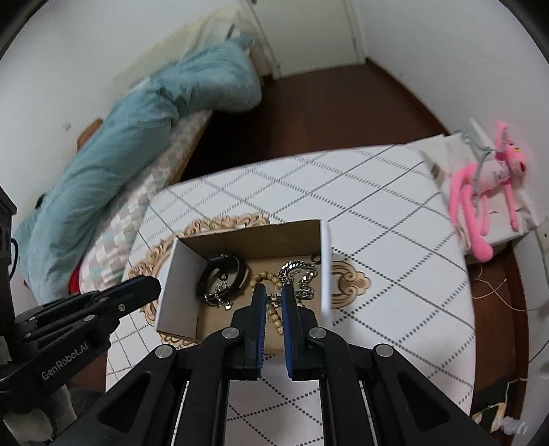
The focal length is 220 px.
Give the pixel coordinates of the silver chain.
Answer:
[300, 274]

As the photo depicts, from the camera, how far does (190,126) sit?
0.688 metres

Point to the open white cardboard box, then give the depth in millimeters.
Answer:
[324,274], 168 millimeters

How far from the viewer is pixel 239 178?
0.380 m

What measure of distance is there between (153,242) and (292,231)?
295 mm

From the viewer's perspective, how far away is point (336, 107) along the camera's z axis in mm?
1211

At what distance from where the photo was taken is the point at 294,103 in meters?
1.385

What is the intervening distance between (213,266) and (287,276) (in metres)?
0.096

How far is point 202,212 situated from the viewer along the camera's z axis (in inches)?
14.41

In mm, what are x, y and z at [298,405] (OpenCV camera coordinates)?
(26, 188, 165)

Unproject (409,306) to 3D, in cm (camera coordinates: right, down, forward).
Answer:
(14.4, 8.6, 18.6)

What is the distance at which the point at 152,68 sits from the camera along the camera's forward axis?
4.888ft

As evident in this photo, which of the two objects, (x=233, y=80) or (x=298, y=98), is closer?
(x=233, y=80)

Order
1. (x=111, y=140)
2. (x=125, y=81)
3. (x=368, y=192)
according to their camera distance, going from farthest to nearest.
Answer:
1. (x=125, y=81)
2. (x=111, y=140)
3. (x=368, y=192)

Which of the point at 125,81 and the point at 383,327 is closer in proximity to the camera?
the point at 383,327

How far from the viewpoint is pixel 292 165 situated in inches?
13.97

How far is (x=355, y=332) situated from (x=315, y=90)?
5.557 ft

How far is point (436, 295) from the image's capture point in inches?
7.03

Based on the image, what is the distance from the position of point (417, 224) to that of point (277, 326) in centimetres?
20.9
